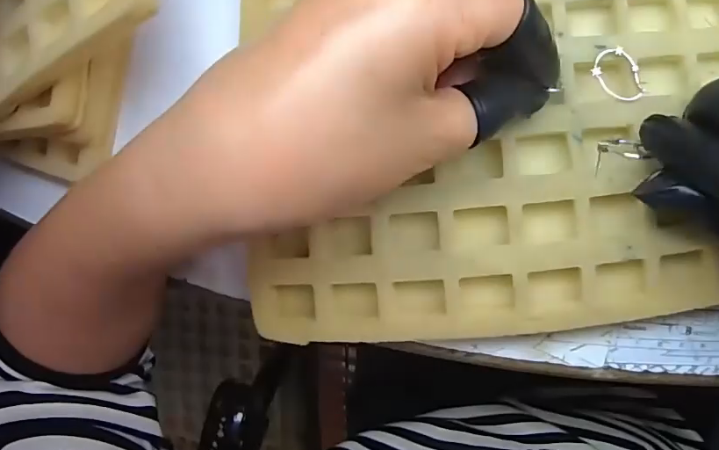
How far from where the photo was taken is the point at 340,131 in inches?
4.99

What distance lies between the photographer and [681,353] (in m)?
0.19

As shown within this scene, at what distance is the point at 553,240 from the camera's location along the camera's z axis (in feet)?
0.62

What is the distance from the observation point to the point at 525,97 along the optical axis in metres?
0.17

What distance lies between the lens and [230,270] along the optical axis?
23.8 cm

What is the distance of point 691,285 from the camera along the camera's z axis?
174mm

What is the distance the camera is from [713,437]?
17.93 inches

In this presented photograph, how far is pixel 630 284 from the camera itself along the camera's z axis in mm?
182
